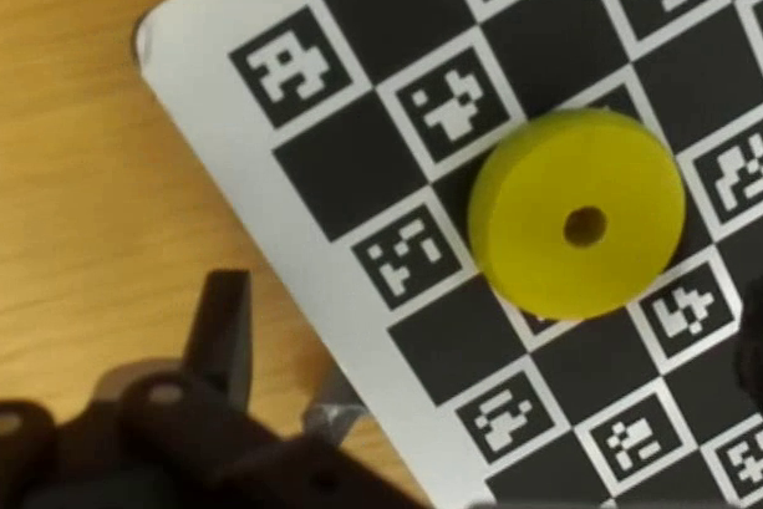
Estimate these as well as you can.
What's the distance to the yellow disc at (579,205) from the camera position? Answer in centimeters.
15.2

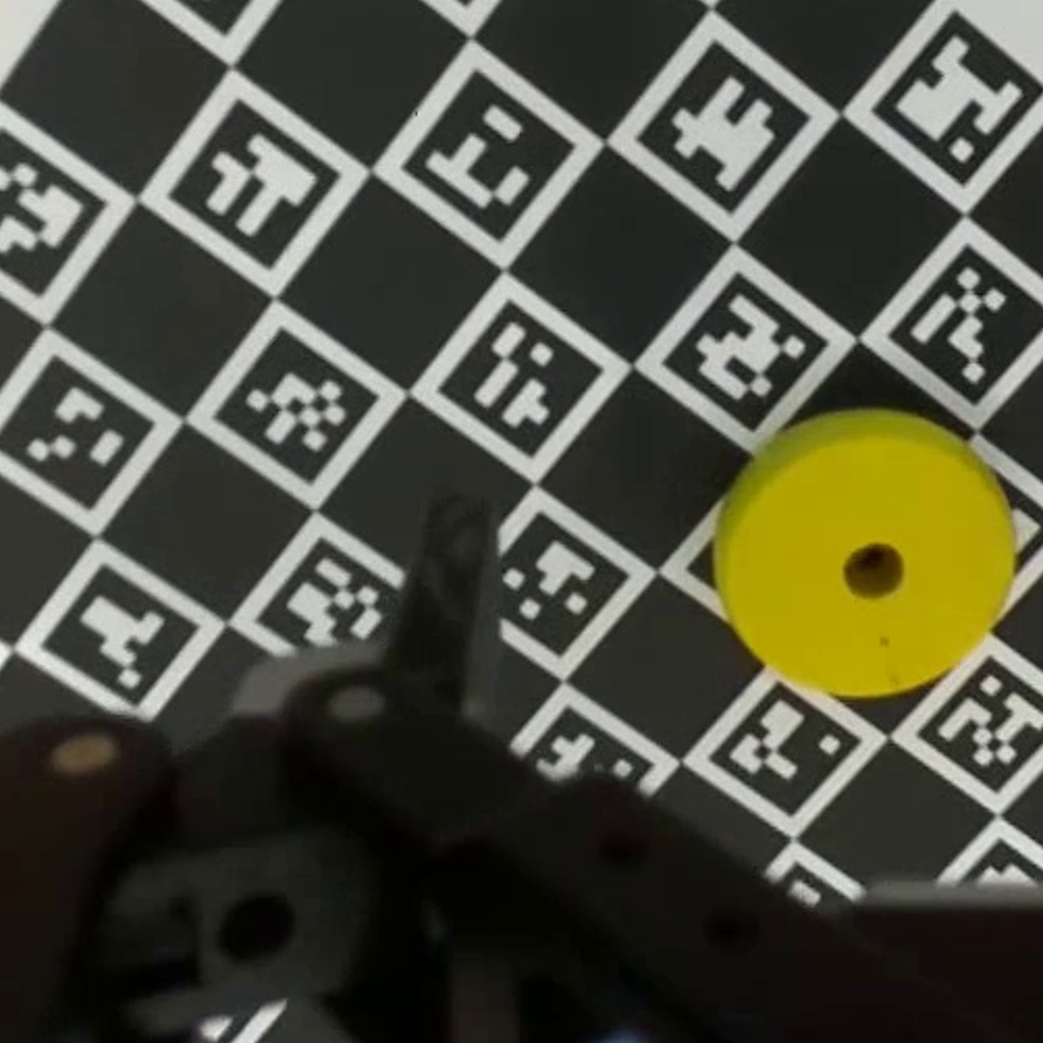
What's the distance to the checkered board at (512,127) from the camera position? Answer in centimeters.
18.1

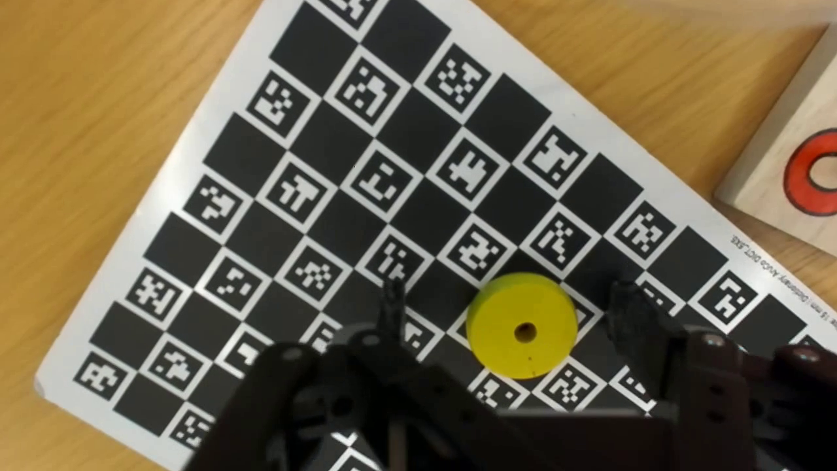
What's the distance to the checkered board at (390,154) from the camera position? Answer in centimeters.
15.4

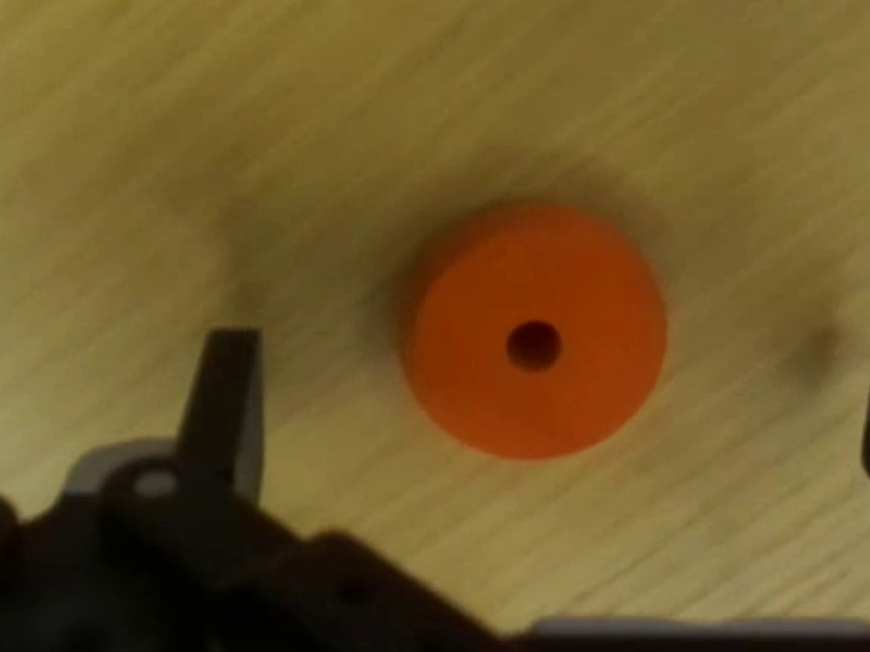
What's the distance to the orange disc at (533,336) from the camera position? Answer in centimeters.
16.0

